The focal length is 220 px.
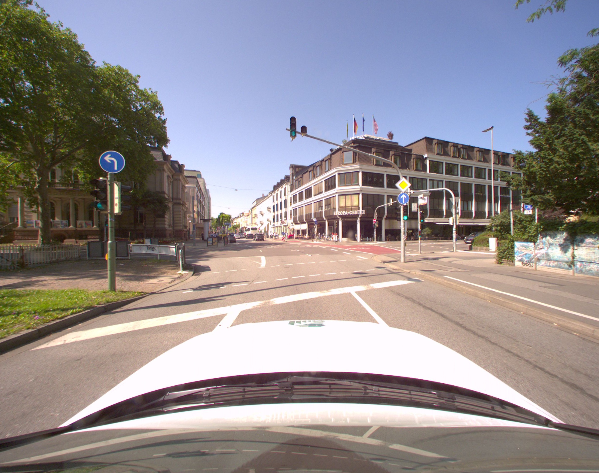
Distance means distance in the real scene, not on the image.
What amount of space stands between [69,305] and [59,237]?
32.5 m

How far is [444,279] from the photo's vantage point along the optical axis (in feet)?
23.1

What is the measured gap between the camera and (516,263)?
372 inches

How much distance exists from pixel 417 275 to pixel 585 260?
16.2 feet

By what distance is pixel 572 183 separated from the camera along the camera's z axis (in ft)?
22.7

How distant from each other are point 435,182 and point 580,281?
125 ft

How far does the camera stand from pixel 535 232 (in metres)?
8.57

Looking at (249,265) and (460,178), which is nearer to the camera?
(249,265)

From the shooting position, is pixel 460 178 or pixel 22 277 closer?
pixel 22 277

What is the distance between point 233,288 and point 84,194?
32.0 meters

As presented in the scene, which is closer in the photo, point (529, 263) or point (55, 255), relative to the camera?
point (529, 263)

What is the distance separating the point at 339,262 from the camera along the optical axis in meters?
12.1

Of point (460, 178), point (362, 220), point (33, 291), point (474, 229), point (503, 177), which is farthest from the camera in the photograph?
point (474, 229)

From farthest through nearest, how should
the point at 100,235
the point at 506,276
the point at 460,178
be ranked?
the point at 460,178 > the point at 100,235 > the point at 506,276

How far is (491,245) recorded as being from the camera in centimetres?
1775

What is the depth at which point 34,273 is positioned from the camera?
8360 mm

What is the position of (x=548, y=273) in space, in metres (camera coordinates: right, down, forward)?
(8.51, 1.30, 7.79)

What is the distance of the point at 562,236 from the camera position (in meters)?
7.75

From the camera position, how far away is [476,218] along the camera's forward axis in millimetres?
41235

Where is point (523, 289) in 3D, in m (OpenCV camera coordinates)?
(5.56, 1.34, 5.67)

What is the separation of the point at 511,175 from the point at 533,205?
151 centimetres

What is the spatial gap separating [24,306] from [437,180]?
47.0 m

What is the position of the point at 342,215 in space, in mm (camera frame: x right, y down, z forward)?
(6014, -2989, 34676)
